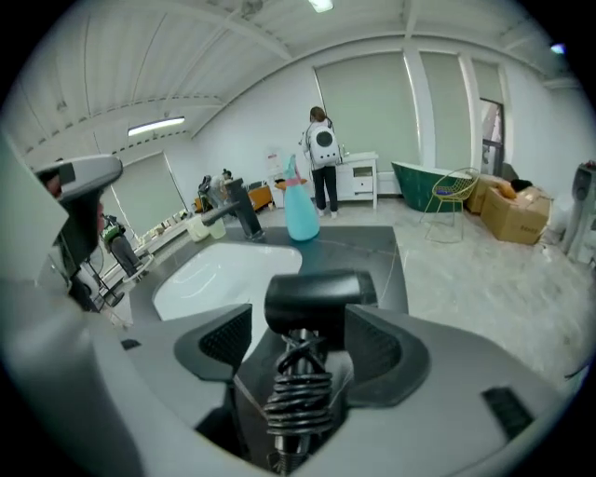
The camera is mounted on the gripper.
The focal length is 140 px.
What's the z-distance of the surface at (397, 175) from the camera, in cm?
roughly 162.9 cm
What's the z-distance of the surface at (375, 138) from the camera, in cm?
roughly 183.9 cm
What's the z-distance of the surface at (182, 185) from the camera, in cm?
roughly 326.0 cm
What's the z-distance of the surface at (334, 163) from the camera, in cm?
roughly 170.6 cm
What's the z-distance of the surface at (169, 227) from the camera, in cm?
roughly 313.6 cm
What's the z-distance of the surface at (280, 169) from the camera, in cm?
roughly 264.8 cm
